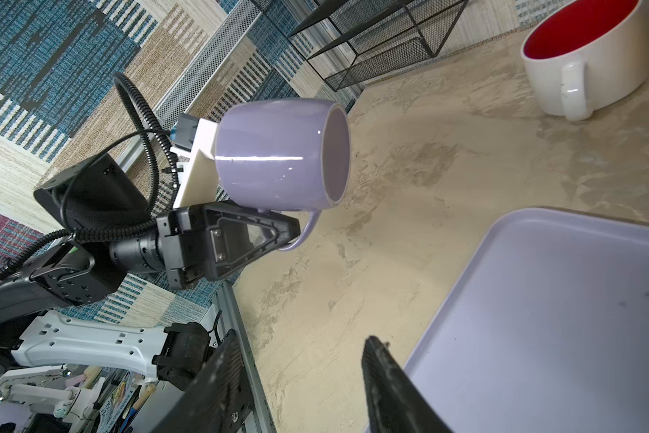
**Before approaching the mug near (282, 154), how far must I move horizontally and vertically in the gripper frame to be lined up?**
1.1 cm to the left and 4.5 cm up

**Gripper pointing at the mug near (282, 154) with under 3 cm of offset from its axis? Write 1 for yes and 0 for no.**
0

